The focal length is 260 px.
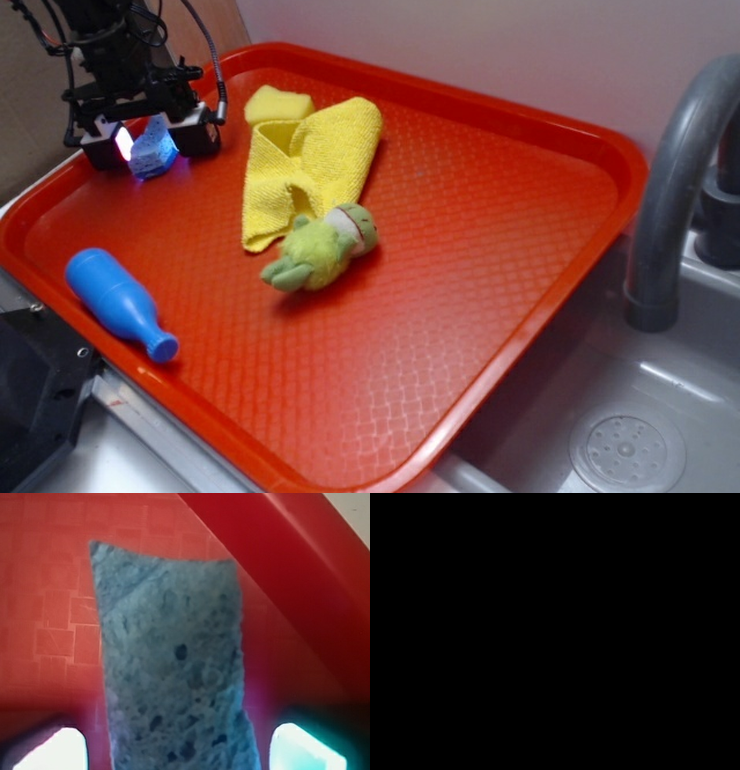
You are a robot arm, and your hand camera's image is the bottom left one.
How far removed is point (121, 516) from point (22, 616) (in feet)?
0.124

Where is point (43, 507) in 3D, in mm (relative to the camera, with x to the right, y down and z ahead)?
(-38, -34, 66)

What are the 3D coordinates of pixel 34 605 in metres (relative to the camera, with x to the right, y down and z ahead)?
(-0.039, -0.007, 0.065)

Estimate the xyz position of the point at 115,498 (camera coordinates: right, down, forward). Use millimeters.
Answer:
(-19, -36, 69)

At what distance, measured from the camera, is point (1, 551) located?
6.5 centimetres

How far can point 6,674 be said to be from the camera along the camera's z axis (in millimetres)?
63

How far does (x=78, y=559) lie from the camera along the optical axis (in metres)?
0.067

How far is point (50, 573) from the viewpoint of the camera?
2.59 inches

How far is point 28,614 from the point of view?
0.065m

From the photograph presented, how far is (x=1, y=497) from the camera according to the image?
0.215 feet

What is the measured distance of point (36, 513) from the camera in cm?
6.6

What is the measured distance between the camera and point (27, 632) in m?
0.065

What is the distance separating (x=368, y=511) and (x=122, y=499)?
66 millimetres

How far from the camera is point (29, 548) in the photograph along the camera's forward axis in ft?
0.215

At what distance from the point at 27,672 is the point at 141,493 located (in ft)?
0.187

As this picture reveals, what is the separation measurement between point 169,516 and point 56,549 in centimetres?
3.2

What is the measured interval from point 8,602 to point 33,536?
1.9 cm
